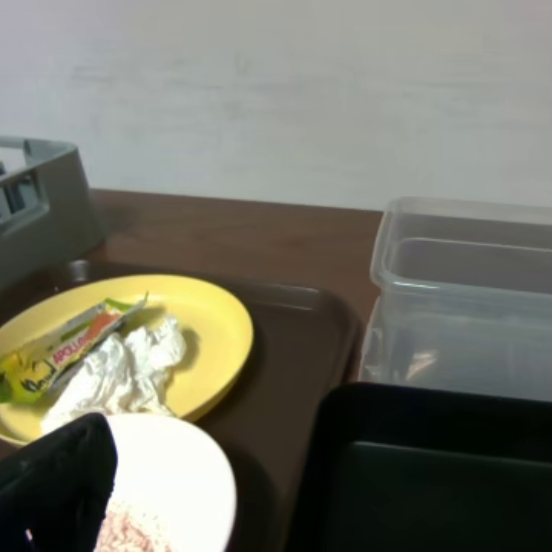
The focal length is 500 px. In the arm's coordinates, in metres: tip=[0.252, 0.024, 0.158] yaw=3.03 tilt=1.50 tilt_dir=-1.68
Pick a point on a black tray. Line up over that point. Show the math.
Black tray: pixel (448, 469)
Where the gripper would land: below the image
Gap right in the image ≈ 0.057 m
Gap up in the image ≈ 0.130 m
Image right, in the arm's axes = (cos(yaw), sin(yaw)) = (cos(3.03), sin(3.03)) = (-0.994, 0.111)
Image up, in the arm's axes = (-sin(yaw), cos(yaw)) = (-0.111, -0.994)
Move = gap right × image right + gap up × image up = 0.057 × (-0.994, 0.111) + 0.130 × (-0.111, -0.994) = (-0.071, -0.123) m
Target = tip + move = (0.252, 0.024) + (-0.071, -0.123) = (0.181, -0.099) m
Length of the move = √((-0.071)² + (-0.123)²) = 0.142 m
Lined up before moving (within 0.02 m)? 0.142 ≥ 0.02, so no
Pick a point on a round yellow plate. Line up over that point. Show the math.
Round yellow plate: pixel (192, 299)
Where the gripper would land: below the image
Gap right in the image ≈ -0.130 m
Gap up in the image ≈ 0.280 m
Image right, in the arm's axes = (cos(yaw), sin(yaw)) = (cos(3.03), sin(3.03)) = (-0.994, 0.111)
Image up, in the arm's axes = (-sin(yaw), cos(yaw)) = (-0.111, -0.994)
Move = gap right × image right + gap up × image up = -0.130 × (-0.994, 0.111) + 0.280 × (-0.111, -0.994) = (0.098, -0.293) m
Target = tip + move = (0.252, 0.024) + (0.098, -0.293) = (0.350, -0.269) m
Length of the move = √(0.098² + (-0.293)²) = 0.309 m
Lined up before moving (within 0.02 m)? 0.309 ≥ 0.02, so no
